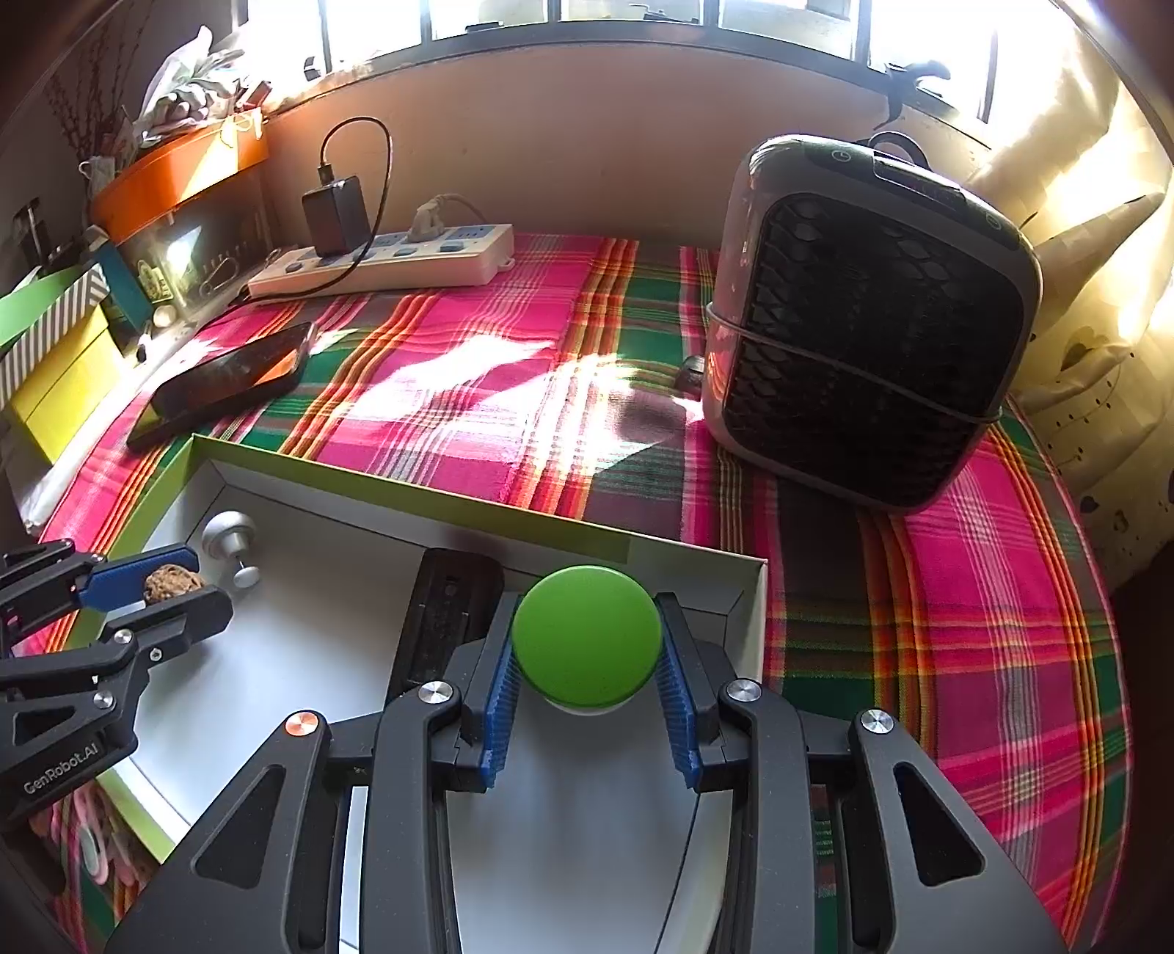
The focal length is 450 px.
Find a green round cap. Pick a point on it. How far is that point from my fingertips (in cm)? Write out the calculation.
Where the fingertips would meet: at (587, 617), depth ≈ 12.9 cm
Green round cap: at (585, 634), depth ≈ 9.5 cm
Forward = object depth − fingertip depth = 9.5 − 12.9 = -3.4 cm
Right of the fingertips ≈ -0.1 cm
Down from the fingertips ≈ -0.6 cm
Total distance = √(forward² + right² + down²) = √((-3.4)² + (-0.1)² + (-0.6)²) = 3.5 cm
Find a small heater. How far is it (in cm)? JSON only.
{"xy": [874, 306], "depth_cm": 10.8}
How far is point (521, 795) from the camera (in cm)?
10.5
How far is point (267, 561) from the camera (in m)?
0.150
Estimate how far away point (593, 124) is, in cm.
30.9
